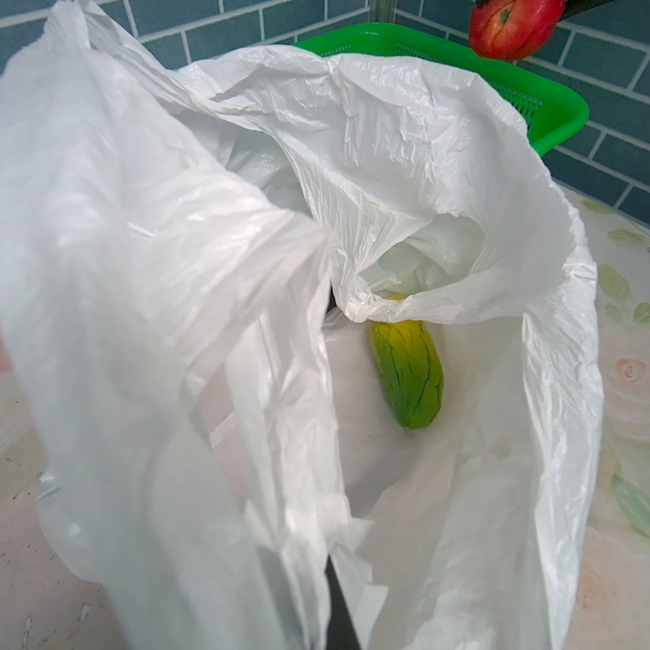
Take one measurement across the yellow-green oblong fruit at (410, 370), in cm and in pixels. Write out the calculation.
True span ≈ 4.9 cm
Endpoints: (381, 379), (440, 363)
Span in the image = √((440 − 381)² + (379 − 363)²) = 61 px
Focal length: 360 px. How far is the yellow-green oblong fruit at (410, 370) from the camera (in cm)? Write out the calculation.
Depth = focal length × true span ÷ span in the image = 360 × 4.9 ÷ 61 = 28.9 cm
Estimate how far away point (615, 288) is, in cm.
40.0
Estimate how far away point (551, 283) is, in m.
0.160
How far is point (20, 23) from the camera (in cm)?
39.4
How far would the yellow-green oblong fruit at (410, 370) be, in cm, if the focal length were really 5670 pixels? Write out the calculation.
Depth = focal length × true span ÷ span in the image = 5670 × 4.9 ÷ 61 = 455.5 cm
